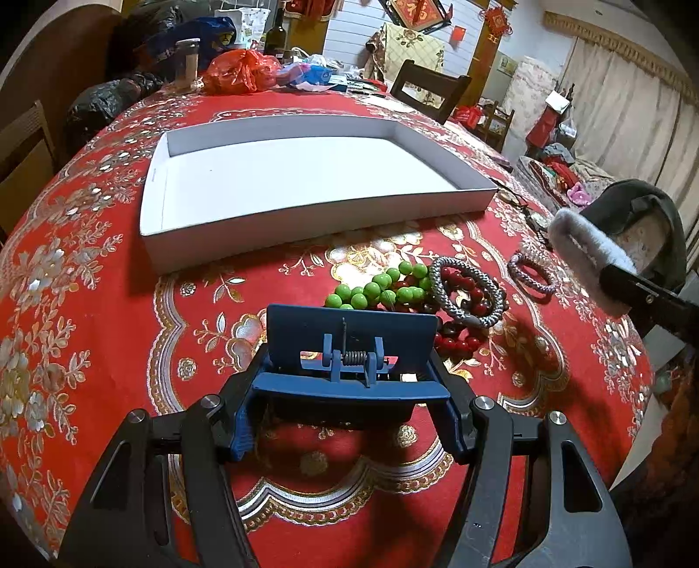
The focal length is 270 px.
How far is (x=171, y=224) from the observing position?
0.571ft

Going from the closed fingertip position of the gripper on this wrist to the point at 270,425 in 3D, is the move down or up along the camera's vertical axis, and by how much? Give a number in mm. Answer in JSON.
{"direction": "down", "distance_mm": 28}

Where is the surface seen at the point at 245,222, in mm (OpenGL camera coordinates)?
(-58, 37, -147)

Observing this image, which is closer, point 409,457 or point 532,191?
point 409,457

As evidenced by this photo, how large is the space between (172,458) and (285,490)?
0.05 metres

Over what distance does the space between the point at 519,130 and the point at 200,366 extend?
3.90m

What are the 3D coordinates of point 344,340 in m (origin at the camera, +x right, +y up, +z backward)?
(0.000, -0.019, -0.093)

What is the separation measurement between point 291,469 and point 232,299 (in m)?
0.10

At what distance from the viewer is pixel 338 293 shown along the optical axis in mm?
153

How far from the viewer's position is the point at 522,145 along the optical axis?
8.404 ft

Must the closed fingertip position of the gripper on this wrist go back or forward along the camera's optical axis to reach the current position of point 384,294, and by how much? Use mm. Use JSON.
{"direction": "forward", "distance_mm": 20}

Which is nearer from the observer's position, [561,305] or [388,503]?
[388,503]

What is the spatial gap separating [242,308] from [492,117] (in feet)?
11.83

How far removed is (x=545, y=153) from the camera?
219.4 centimetres

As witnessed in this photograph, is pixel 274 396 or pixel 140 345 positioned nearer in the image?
pixel 274 396

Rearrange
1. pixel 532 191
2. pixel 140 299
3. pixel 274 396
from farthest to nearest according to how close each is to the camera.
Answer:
pixel 532 191 > pixel 140 299 > pixel 274 396

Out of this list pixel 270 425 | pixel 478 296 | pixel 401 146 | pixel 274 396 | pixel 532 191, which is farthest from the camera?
pixel 532 191

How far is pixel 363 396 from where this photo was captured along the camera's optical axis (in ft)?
0.25

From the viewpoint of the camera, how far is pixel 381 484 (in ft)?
0.32

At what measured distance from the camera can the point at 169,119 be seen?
0.35 m

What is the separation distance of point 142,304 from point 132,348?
0.03 m

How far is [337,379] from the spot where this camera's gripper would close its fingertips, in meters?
0.05

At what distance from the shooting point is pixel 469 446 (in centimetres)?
6.1

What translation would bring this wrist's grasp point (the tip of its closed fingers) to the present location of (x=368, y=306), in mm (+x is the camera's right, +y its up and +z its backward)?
(13, 23, -24)

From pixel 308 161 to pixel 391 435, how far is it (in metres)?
0.27

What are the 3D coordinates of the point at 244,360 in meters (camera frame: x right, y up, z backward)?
(-0.050, -0.037, -0.124)

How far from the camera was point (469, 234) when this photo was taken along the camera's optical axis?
0.784 feet
